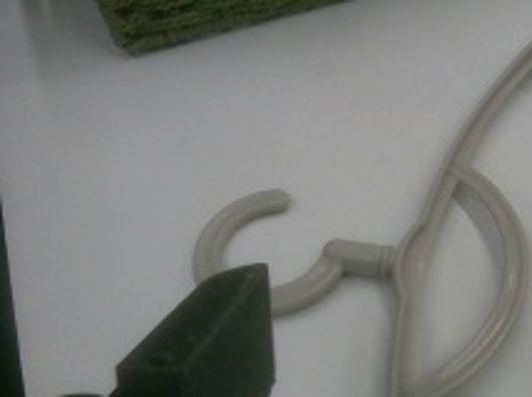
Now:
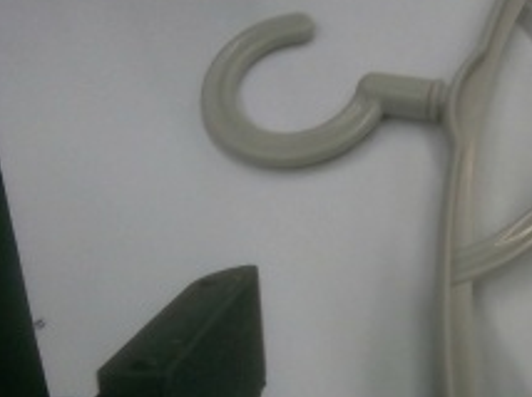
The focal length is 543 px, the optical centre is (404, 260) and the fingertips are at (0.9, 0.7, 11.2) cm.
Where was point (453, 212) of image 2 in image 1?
[400, 353]
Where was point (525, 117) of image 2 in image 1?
[459, 273]
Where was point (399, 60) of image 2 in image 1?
[356, 230]
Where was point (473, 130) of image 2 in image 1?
[417, 284]
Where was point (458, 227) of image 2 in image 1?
[404, 366]
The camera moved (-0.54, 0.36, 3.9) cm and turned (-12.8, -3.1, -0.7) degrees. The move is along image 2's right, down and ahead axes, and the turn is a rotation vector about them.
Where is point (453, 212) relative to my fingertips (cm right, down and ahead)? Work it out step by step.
Match in image 1: (400, 353)
Lens distortion: small
Without the rotation = (400, 353) rotated by (12.8, 3.1, 0.7) degrees = (429, 231)
Shift in x = 429 - 453 = -24 px
Pixels from centre = 429 - 404 = 25 px
Depth = (focal length * move right - pixels from centre * move ahead) / shift = (543 * (-0.54) - 25 * 3.9) / (-24) = (-293.22 - 97.5) / (-24) = -390.72 / (-24) = 16.3 cm
Right of the camera = (x - centre x) * depth / focal length = (453 - 404) * 16.3 / 543 = 1.5 cm
Down from the camera = (y - centre y) * depth / focal length = (212 - 260) * 16.3 / 543 = -1.4 cm
From the fingertips = (right, down, depth) - fingertips = (1.5, -1.4, 16.3) - (0.9, 0.7, 11.2) = (0.6, -2.1, 5.1) cm
Between the fingers? no
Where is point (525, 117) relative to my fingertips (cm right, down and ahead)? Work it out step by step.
Match in image 1: (459, 273)
Lens distortion: small
Without the rotation = (459, 273) rotated by (12.8, 3.1, 0.7) degrees = (491, 151)
Shift in x = 491 - 525 = -34 px
Pixels from centre = 491 - 404 = 87 px
Depth = (focal length * move right - pixels from centre * move ahead) / shift = (543 * (-0.54) - 87 * 3.9) / (-34) = (-293.22 - 339.3) / (-34) = -632.52 / (-34) = 18.6 cm
Right of the camera = (x - centre x) * depth / focal length = (525 - 404) * 18.6 / 543 = 4.1 cm
Down from the camera = (y - centre y) * depth / focal length = (117 - 260) * 18.6 / 543 = -4.9 cm
From the fingertips = (right, down, depth) - fingertips = (4.1, -4.9, 18.6) - (0.9, 0.7, 11.2) = (3.2, -5.6, 7.4) cm
Between the fingers? no
